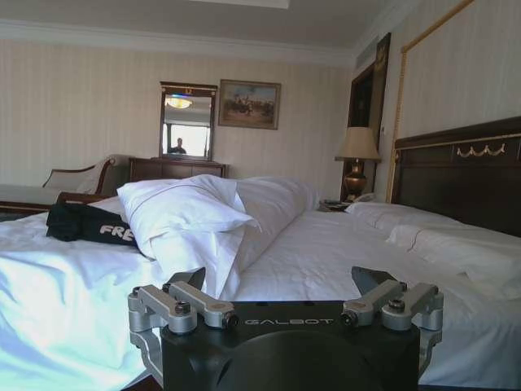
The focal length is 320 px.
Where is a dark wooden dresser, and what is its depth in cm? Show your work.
Location: (143, 169)
Edge pixels: (130, 169), (225, 169)
Apparent size = 225 − 130 = 95 px
Real size ≈ 112.2 cm
Depth = focal length × real size / apparent size = 320 × 112.2 / 95 = 377.9 cm
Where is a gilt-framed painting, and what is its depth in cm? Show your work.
Location: (248, 103)
Edge pixels: (220, 102), (278, 106)
Apparent size = √((278 − 220)² + (106 − 102)²) = 58 px
Real size ≈ 76.2 cm
Depth = focal length × real size / apparent size = 320 × 76.2 / 58 = 420.4 cm
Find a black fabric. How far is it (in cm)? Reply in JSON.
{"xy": [71, 221], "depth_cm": 96.4}
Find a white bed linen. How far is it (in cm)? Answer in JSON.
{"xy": [306, 265], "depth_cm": 105.6}
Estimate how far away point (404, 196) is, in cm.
245.3
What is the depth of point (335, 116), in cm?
422.3
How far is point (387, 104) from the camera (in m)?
2.988
